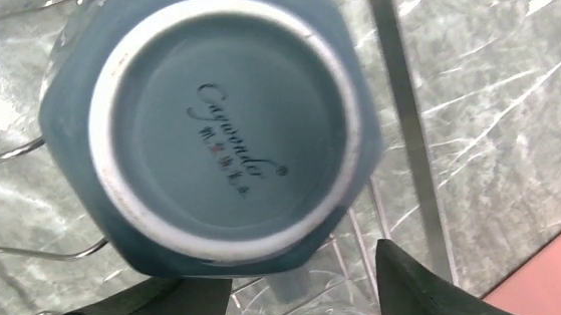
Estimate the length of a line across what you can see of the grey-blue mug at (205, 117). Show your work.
True span ≈ 6.1 cm
Edge pixels: (39, 117), (376, 117)
Span in the image = 376 - 39 = 337 px
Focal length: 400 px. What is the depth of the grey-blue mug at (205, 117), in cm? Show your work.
Depth = focal length * true span / span in the image = 400 * 6.1 / 337 = 7.2 cm
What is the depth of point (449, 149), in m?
0.260
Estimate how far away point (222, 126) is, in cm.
6.9
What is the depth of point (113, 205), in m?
0.066
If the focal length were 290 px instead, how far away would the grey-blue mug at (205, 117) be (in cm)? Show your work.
Depth = focal length * true span / span in the image = 290 * 6.1 / 337 = 5.2 cm
